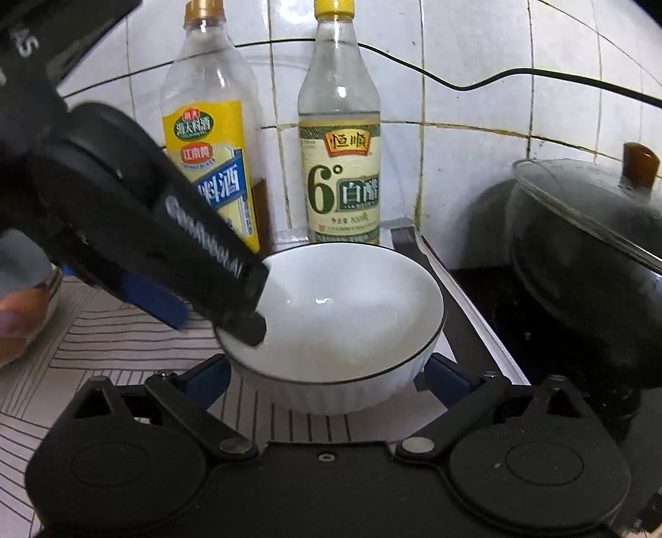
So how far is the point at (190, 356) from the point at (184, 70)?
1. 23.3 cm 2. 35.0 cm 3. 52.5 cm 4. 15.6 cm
1

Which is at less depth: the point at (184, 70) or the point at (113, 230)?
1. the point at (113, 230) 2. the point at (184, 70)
1

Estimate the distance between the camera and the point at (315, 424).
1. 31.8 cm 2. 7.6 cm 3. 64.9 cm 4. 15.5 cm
4

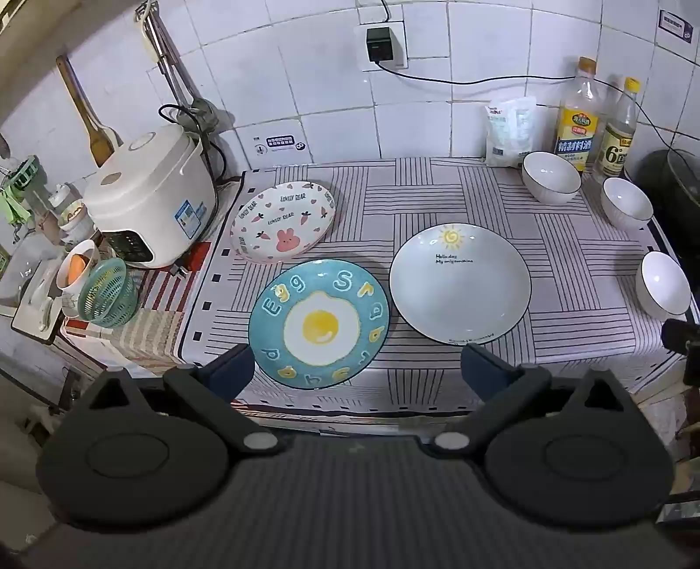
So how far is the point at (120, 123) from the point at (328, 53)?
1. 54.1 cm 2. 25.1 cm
1

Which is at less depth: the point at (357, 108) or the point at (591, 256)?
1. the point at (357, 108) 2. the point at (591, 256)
2

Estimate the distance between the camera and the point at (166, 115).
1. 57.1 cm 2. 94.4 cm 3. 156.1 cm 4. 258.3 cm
1

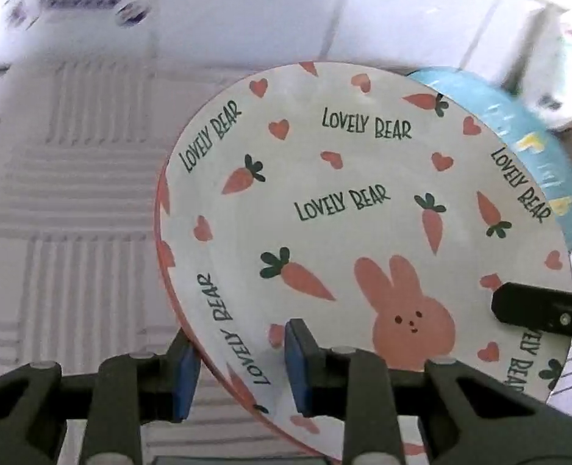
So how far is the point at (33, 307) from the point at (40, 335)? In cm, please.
1.7 cm.

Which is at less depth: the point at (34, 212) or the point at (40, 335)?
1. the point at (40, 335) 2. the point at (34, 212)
1

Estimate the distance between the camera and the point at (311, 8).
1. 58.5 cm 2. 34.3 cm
2

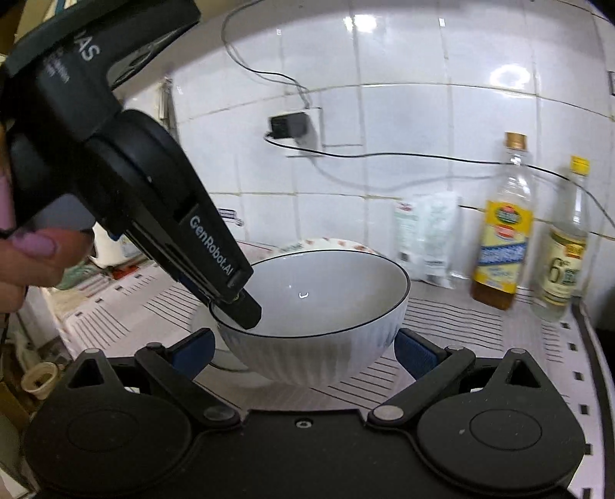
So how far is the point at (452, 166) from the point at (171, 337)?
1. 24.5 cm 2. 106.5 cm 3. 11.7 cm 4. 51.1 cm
4

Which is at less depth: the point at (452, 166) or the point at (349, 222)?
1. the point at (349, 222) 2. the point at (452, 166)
2

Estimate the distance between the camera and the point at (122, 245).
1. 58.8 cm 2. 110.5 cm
1

